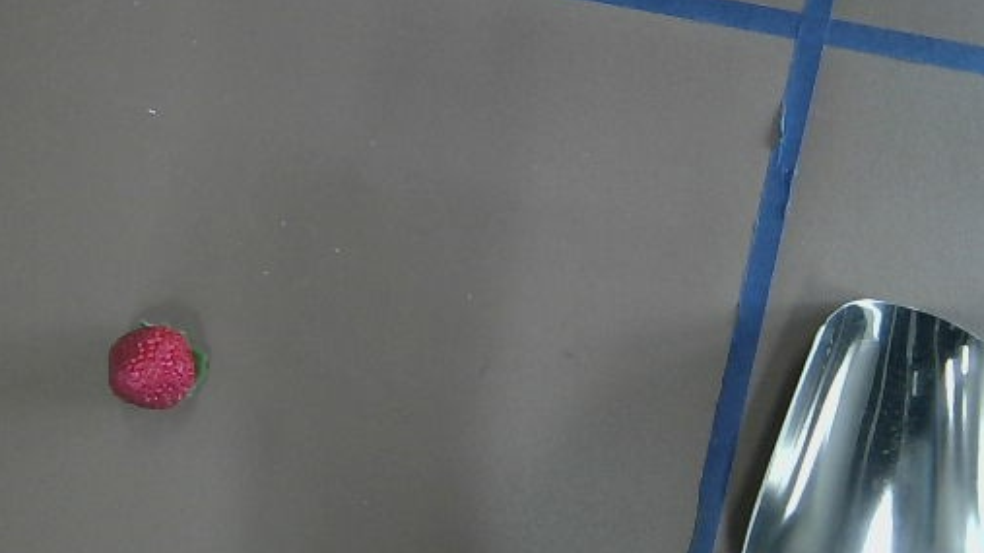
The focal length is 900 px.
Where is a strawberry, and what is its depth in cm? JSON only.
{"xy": [156, 367], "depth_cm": 32.6}
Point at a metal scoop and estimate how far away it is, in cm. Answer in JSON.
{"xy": [889, 542], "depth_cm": 31.5}
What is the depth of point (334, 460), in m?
0.347
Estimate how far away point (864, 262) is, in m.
0.330
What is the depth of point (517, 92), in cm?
33.9
